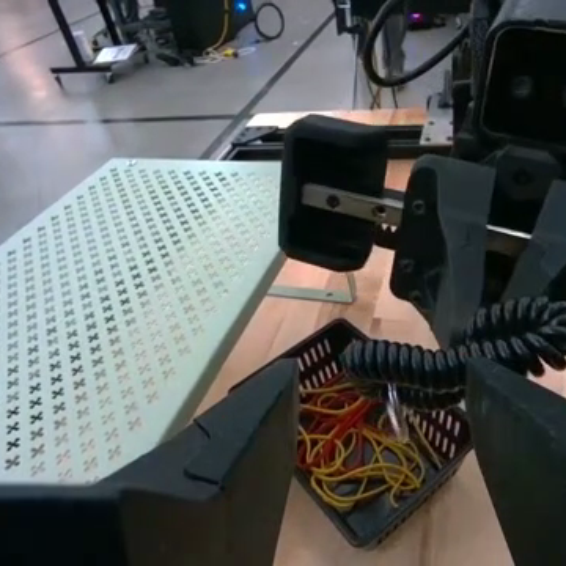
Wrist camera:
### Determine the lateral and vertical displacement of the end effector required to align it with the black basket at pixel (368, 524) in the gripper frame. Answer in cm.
right 0.9 cm / down 21.6 cm

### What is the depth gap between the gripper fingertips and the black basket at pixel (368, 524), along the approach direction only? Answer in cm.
approximately 17.5 cm

